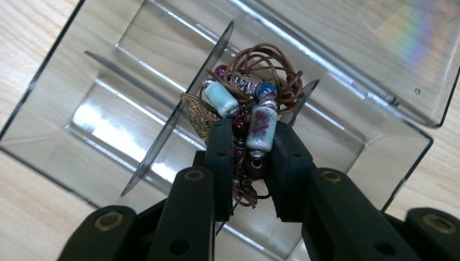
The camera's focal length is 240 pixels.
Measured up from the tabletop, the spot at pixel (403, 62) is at 0 millimeters.
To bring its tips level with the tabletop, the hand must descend 50 millimeters.
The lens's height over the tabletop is 161 millimeters.
